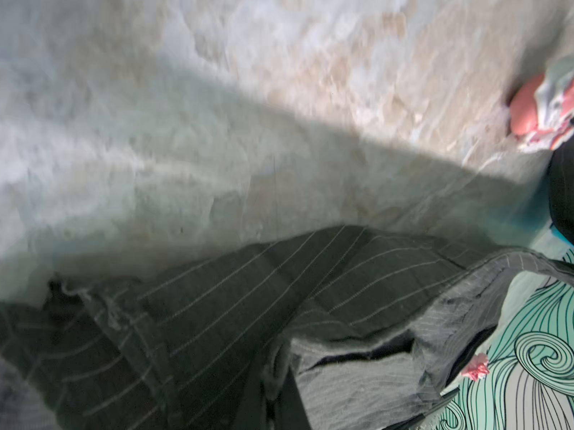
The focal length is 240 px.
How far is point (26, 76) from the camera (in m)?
0.08
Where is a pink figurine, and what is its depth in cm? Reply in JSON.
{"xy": [475, 371], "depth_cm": 52.4}
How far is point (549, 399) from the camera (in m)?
0.60
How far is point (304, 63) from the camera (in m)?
0.11
